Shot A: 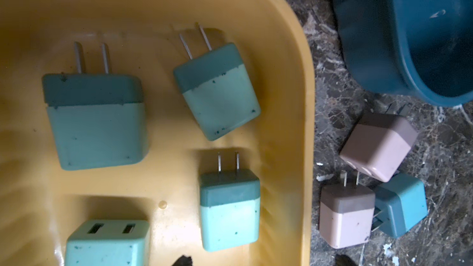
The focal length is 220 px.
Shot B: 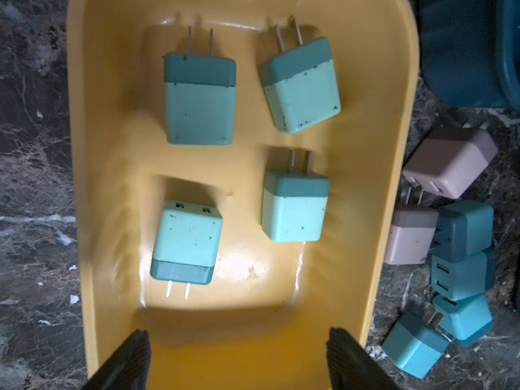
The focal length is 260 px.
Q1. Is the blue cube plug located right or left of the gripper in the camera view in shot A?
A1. right

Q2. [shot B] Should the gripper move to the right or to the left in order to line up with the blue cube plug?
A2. right

